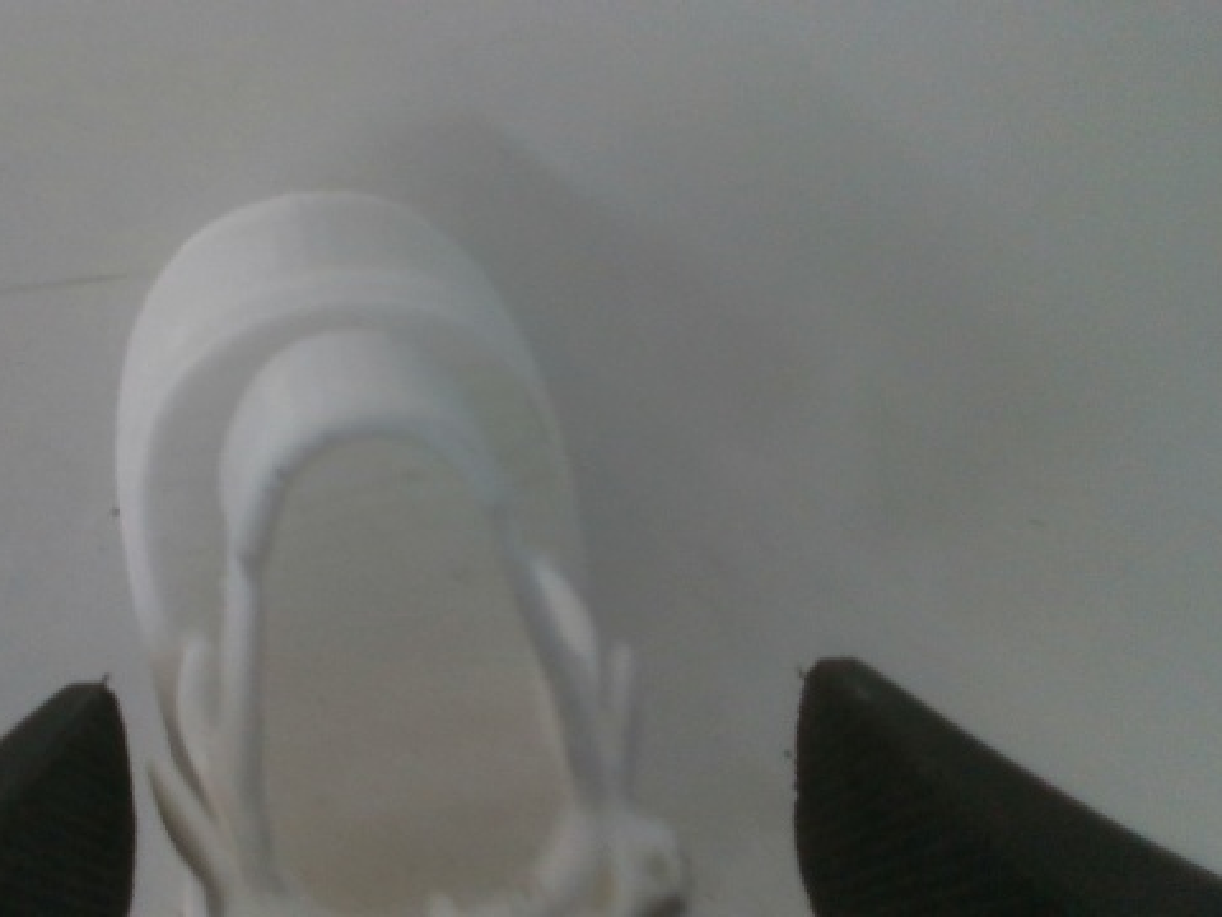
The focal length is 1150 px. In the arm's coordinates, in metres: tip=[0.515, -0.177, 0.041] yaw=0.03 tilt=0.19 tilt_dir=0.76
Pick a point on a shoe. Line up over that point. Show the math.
Shoe: pixel (360, 513)
Spot straight below the gripper: (464, 697)
Offset right in the picture ≈ -0.009 m
Offset up in the picture ≈ 0.020 m
Picture right, in the arm's axes = (cos(yaw), sin(yaw)) = (cos(0.03), sin(0.03)) = (1.000, 0.030)
Picture up, in the arm's axes = (-sin(yaw), cos(yaw)) = (-0.030, 1.000)
Move = offset right * picture right + offset up * picture up = -0.009 * (1.000, 0.030) + 0.020 * (-0.030, 1.000) = (-0.010, 0.020) m
Target = tip + move = (0.515, -0.177) + (-0.010, 0.020) = (0.505, -0.157) m
Distance to move = sqrt((-0.010)^2 + 0.020^2) = 0.022 m
Lined up before the move (within 0.02 m)? 0.022 >= 0.02, so no
